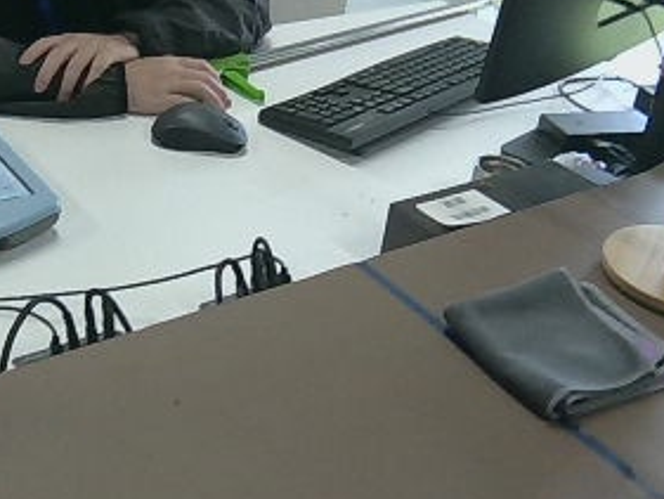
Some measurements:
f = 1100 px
Q1. If you stretched a string from the spot at x=622, y=95 straight to the spot at x=166, y=195, how long would it be?
A) 15 inches
B) 27 inches
A1. B)

Q2. please estimate depth for the spot at x=294, y=114
A) 50 inches
B) 27 inches
A2. A)

Q3. Estimate how far from the lens the spot at x=622, y=95 is.
A) 59 inches
B) 27 inches
A3. A)

Q4. For my depth test, please say which of the spot at x=414, y=299 and the spot at x=166, y=195 is the farther object.
A) the spot at x=166, y=195
B) the spot at x=414, y=299
A4. A)

Q5. which is nearer, the spot at x=440, y=263 or the spot at x=55, y=57
A) the spot at x=55, y=57
B) the spot at x=440, y=263
A5. B)

